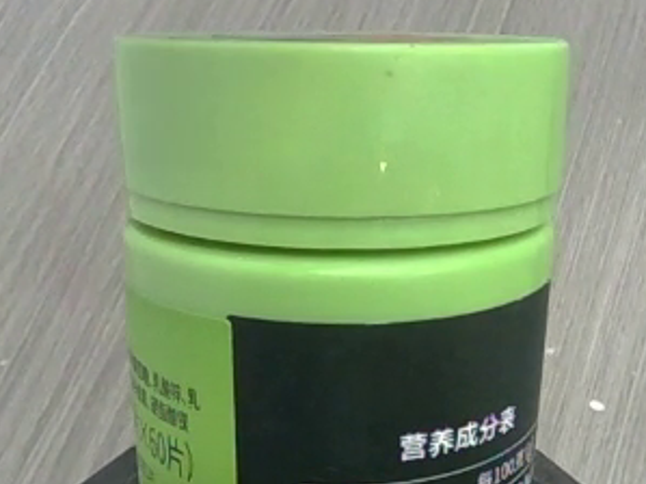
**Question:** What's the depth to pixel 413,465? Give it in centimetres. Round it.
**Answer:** Roughly 9 cm from the viewpoint.

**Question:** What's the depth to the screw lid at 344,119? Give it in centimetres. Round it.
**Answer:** Roughly 8 cm from the viewpoint.

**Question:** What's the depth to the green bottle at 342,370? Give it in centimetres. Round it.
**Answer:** Roughly 9 cm from the viewpoint.

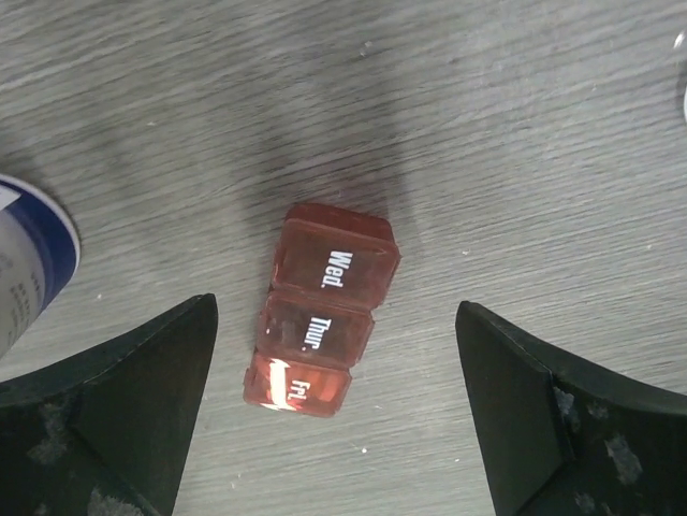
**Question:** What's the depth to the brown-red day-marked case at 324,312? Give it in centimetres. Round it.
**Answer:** Roughly 16 cm from the viewpoint.

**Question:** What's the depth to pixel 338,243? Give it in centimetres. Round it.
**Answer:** Roughly 15 cm from the viewpoint.

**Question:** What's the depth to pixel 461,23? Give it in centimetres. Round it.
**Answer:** Roughly 14 cm from the viewpoint.

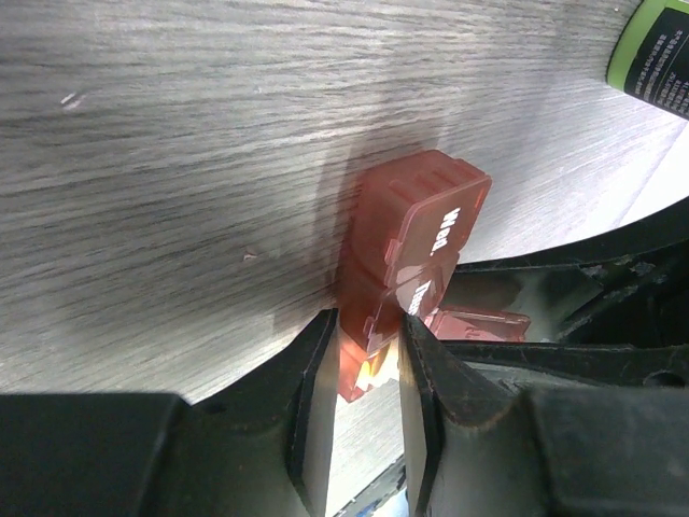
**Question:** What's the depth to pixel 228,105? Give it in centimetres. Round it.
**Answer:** Roughly 9 cm from the viewpoint.

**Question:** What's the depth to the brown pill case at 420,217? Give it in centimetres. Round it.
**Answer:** Roughly 12 cm from the viewpoint.

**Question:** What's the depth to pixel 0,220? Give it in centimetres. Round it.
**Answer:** Roughly 7 cm from the viewpoint.

